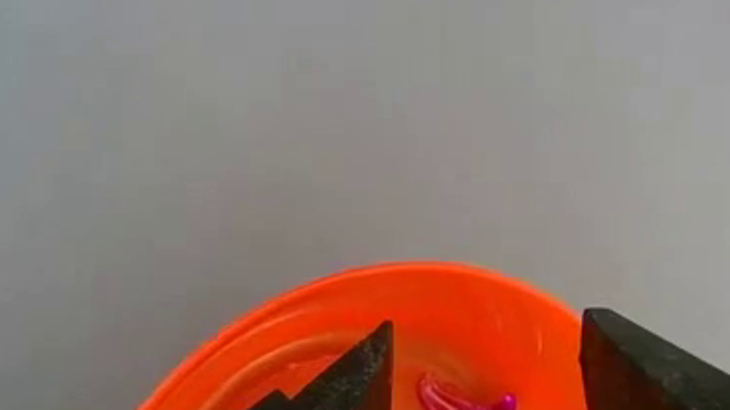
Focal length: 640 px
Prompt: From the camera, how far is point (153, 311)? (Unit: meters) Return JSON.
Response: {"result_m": 0.141}

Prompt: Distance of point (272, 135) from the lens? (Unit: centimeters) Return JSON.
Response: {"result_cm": 15.5}

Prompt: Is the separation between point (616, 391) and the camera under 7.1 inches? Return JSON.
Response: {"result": true}

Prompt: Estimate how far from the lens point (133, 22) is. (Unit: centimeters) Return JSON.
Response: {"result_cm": 14.8}

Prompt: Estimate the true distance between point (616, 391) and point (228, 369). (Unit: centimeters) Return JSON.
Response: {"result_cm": 7.9}

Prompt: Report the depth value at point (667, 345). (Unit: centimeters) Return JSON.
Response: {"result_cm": 8.6}

